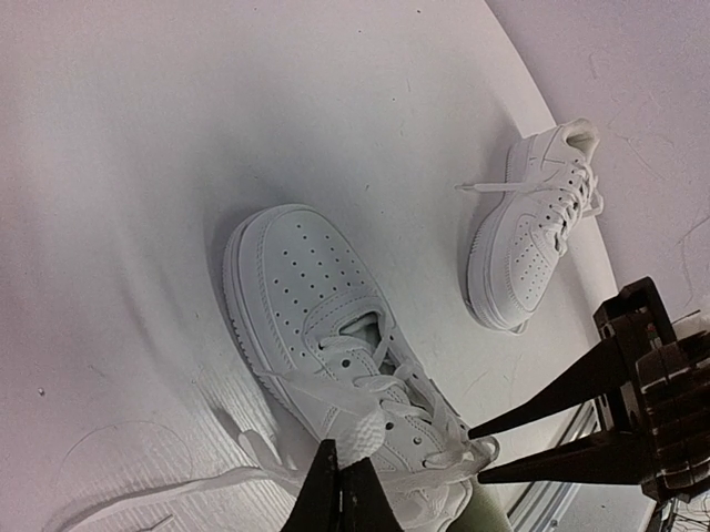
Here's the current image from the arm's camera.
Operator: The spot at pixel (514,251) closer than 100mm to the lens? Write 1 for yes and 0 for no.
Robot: 0
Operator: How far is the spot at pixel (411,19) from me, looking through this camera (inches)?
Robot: 16.4in
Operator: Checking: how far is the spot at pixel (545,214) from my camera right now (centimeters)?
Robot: 32.6cm
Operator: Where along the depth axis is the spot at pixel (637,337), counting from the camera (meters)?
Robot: 0.124m
